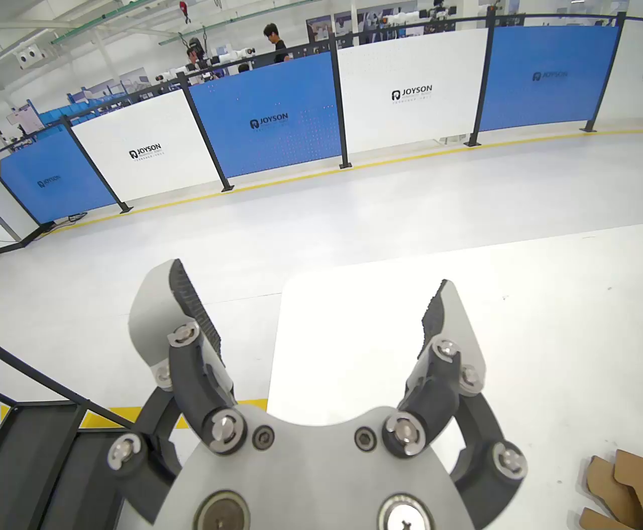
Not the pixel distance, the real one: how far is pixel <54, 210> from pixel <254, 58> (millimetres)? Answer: Looks like 3182 millimetres.
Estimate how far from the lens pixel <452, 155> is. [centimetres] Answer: The depth is 244.4 centimetres.
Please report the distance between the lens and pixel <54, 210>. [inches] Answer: 115.1 inches from the camera.
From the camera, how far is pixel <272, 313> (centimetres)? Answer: It's roughly 137.6 centimetres from the lens.
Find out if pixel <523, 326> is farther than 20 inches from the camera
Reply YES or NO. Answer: NO
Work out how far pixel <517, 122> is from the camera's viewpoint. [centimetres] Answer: The depth is 247.5 centimetres.
